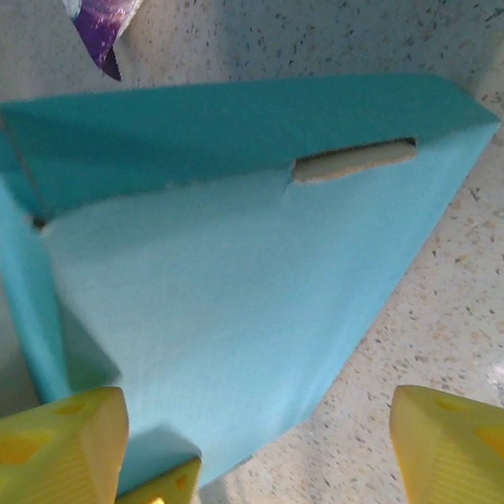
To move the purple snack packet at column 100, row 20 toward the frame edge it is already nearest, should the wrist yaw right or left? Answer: right
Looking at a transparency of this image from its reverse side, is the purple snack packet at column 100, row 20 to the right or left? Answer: right
